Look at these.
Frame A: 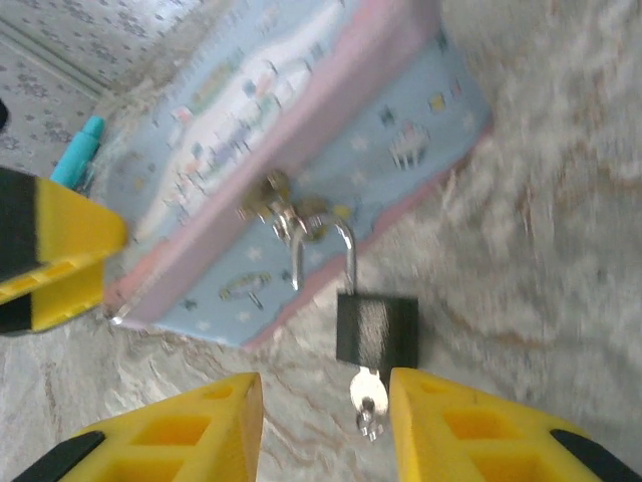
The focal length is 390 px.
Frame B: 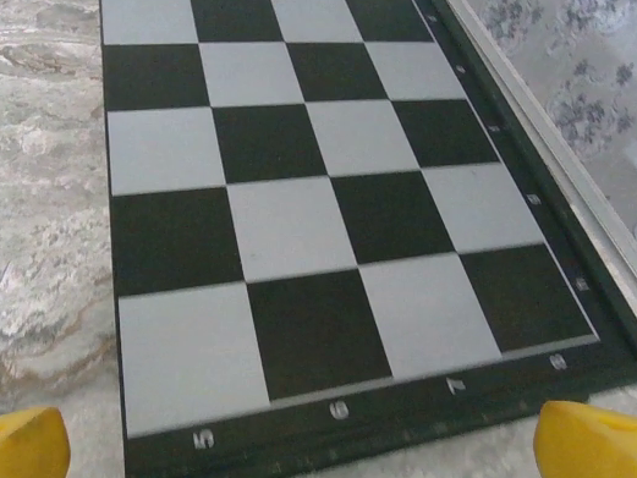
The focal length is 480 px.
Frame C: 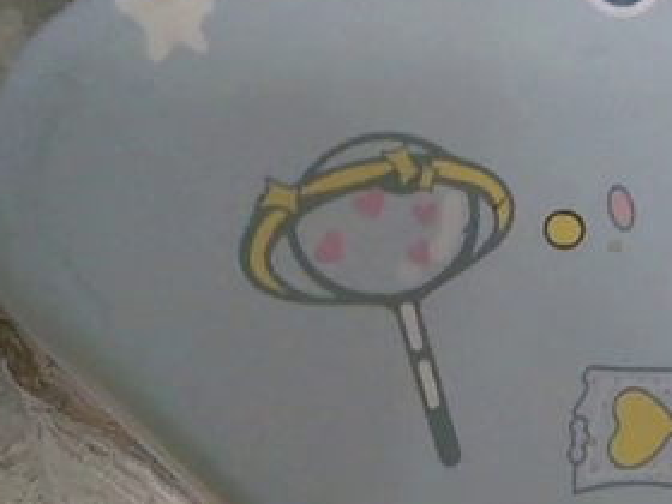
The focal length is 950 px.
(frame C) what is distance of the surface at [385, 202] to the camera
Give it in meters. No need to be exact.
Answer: 0.07 m
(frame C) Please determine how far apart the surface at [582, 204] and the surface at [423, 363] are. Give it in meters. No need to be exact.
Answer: 0.02 m
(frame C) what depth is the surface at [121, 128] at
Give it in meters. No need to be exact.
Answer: 0.06 m
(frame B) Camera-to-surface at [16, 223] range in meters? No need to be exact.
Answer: 0.19 m
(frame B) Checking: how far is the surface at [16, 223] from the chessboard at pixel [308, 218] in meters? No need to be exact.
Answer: 0.12 m
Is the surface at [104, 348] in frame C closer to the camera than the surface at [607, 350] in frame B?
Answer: yes
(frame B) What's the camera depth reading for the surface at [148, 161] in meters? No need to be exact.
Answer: 0.17 m
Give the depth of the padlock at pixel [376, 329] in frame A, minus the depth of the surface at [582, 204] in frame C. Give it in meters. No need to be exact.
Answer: 0.06 m
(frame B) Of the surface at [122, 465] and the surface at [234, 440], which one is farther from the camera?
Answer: the surface at [122, 465]
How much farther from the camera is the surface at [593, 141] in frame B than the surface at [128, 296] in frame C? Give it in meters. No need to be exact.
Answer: 0.29 m
